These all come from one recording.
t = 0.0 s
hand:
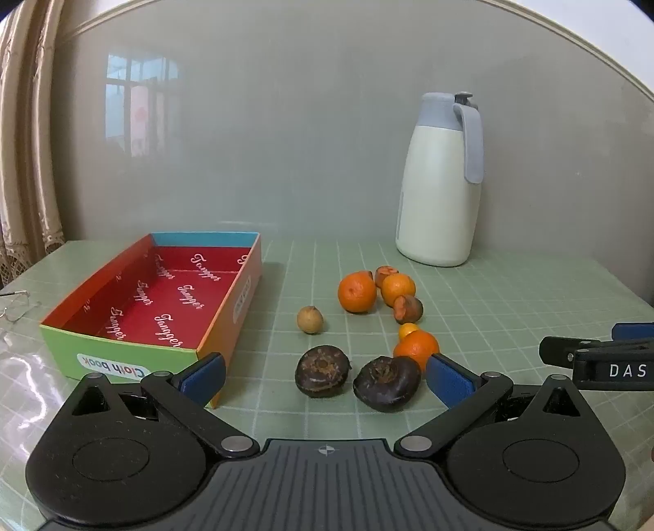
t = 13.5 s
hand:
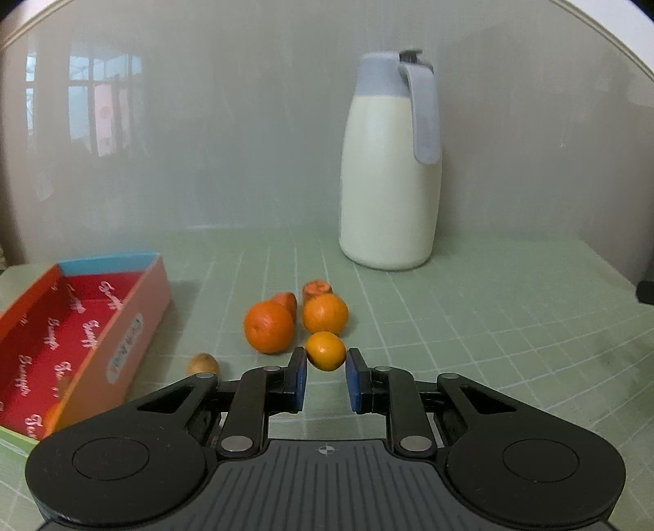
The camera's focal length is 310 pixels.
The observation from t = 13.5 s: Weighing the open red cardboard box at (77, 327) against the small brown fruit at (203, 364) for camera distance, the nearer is the small brown fruit.
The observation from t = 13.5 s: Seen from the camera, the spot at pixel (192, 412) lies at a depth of 2.8 inches.
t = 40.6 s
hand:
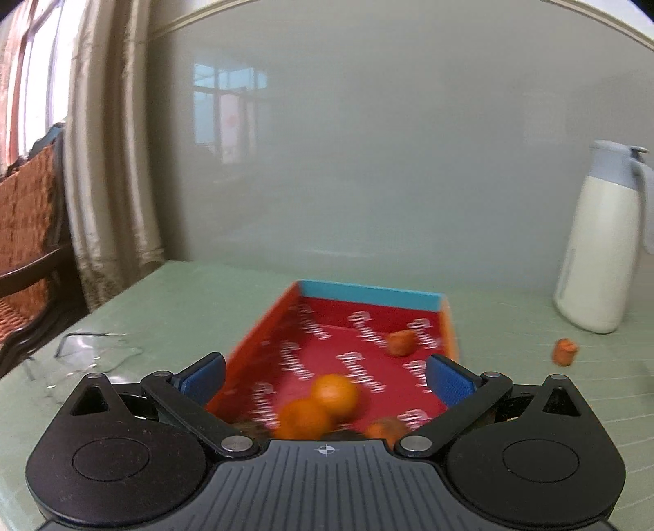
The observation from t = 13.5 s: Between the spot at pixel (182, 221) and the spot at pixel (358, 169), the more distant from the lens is the spot at pixel (182, 221).
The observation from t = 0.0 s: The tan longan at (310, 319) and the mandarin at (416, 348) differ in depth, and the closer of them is the mandarin.
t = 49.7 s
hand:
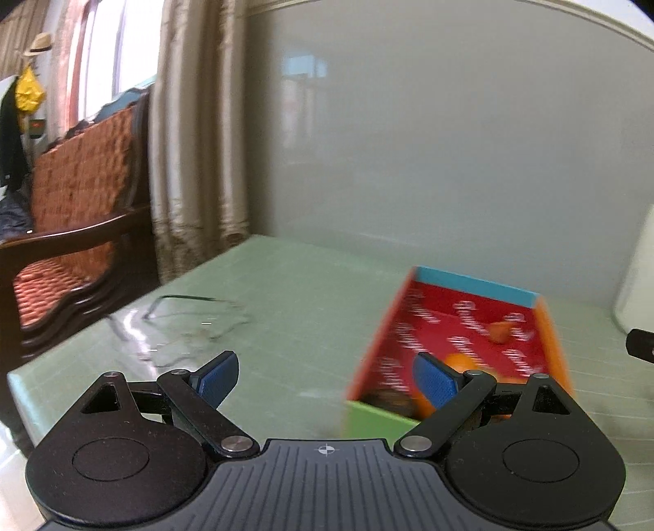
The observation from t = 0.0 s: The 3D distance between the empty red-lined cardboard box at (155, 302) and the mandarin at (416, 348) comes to 11.3 inches.
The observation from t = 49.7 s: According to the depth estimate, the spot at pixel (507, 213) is 17.2 inches from the camera.
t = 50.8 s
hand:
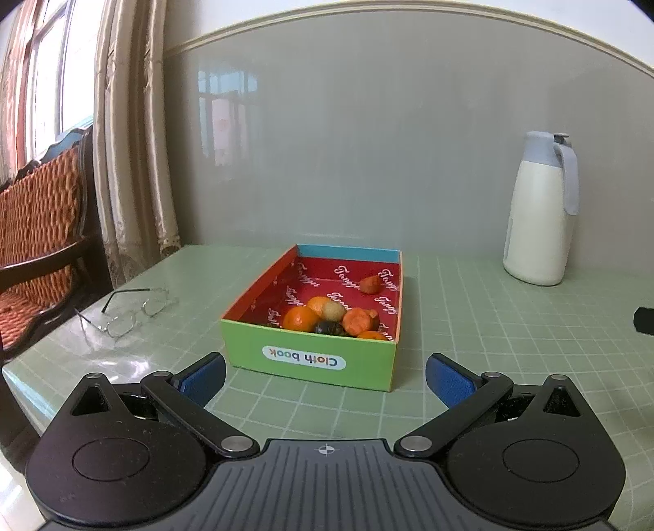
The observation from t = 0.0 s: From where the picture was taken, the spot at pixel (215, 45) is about 15.9 inches away.
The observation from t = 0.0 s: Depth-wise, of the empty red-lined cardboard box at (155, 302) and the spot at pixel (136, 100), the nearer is the empty red-lined cardboard box at (155, 302).
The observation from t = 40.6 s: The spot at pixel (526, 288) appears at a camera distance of 17.1 inches.
